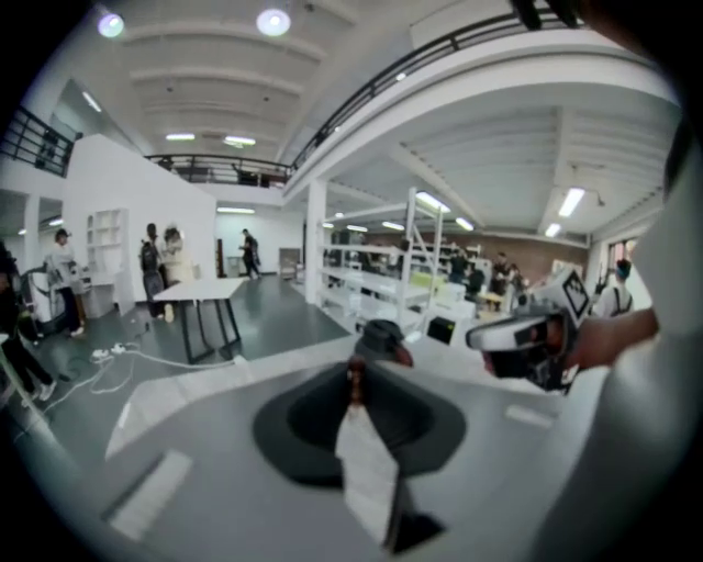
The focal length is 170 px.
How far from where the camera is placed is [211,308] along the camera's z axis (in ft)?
7.88

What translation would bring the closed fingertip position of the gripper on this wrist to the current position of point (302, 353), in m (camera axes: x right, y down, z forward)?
(-0.193, 0.218, 0.460)

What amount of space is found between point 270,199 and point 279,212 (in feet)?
3.06

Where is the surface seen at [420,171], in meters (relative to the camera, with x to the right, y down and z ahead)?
(1.026, -1.663, 2.120)

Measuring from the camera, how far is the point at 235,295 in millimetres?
3203

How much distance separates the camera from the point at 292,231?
5735mm

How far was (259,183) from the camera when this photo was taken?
4127 millimetres

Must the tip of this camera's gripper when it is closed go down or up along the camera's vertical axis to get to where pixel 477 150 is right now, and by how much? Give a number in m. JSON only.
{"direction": "up", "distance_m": 1.723}

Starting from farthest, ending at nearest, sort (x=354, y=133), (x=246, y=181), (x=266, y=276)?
1. (x=266, y=276)
2. (x=246, y=181)
3. (x=354, y=133)

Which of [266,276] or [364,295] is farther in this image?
[266,276]

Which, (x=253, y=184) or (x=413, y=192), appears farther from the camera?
(x=253, y=184)

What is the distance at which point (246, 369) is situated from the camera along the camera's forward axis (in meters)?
0.45

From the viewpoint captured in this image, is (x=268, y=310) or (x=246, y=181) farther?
(x=246, y=181)

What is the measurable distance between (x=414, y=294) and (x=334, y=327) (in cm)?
123.6

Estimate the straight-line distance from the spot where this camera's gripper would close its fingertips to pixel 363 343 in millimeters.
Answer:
292

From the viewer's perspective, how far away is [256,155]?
582.3cm

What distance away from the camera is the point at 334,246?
2335 mm

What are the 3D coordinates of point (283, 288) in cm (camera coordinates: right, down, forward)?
(-179.1, 18.0, 412.5)

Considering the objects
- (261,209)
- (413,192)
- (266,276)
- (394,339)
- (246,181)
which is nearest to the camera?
(394,339)

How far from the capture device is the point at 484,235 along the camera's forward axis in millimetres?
4641

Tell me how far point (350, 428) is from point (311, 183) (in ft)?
10.84

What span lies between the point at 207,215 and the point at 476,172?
15.638 feet

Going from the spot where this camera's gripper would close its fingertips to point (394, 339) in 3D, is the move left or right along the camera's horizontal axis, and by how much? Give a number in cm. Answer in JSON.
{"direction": "right", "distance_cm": 8.7}

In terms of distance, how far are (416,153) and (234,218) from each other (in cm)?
529.4

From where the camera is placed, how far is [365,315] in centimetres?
196.2

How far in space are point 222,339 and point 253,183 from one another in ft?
14.86

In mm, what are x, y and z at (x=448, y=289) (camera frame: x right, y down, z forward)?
(1335, 110, 2092)
